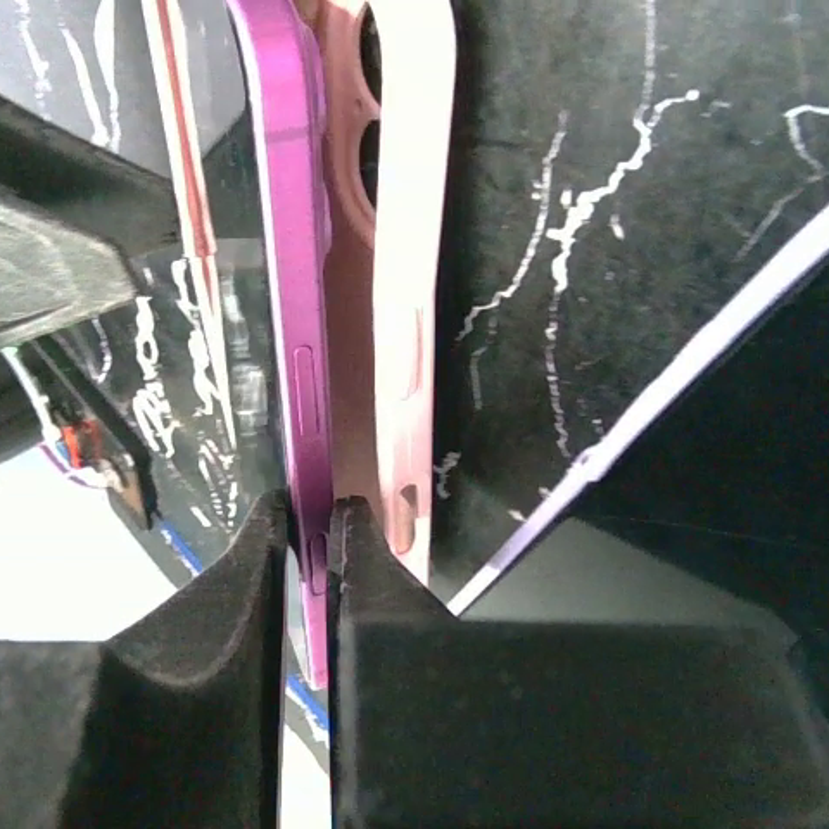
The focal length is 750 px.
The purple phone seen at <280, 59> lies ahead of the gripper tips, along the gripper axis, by 1 cm.
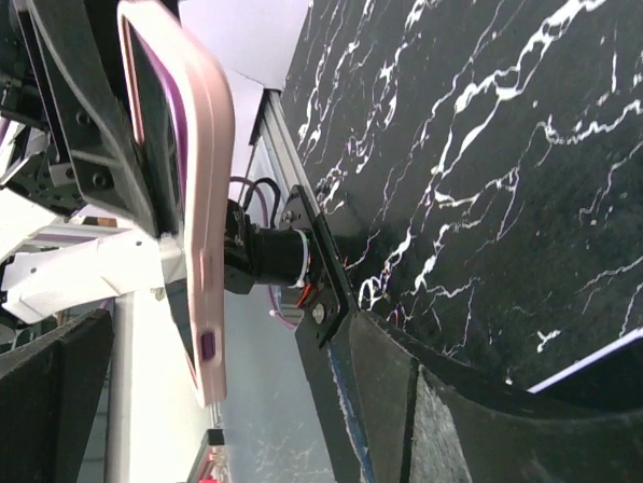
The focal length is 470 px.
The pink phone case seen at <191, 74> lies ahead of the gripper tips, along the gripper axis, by 2 cm.
